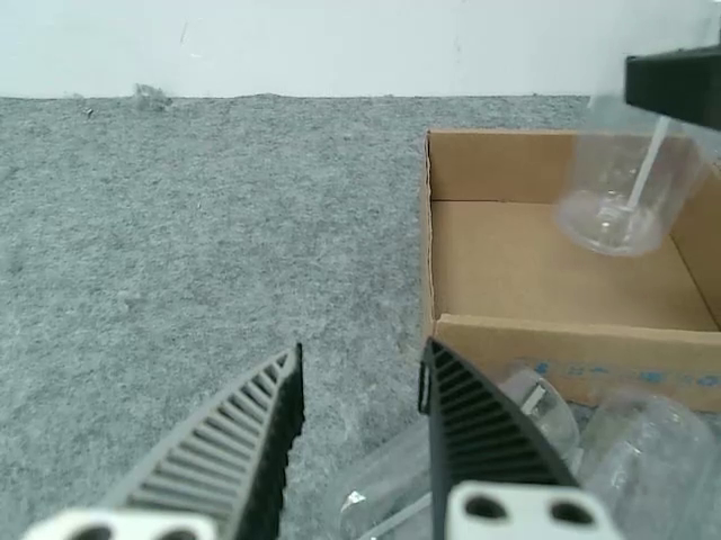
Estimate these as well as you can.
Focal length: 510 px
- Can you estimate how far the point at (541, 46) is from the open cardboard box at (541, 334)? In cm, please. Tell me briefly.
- That's roughly 38.5 cm.
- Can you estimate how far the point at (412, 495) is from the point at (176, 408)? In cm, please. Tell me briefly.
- That's roughly 13.9 cm.
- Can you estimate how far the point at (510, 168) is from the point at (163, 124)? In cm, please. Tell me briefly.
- That's roughly 34.0 cm.
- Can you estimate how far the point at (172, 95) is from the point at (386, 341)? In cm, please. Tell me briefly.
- That's roughly 40.7 cm.
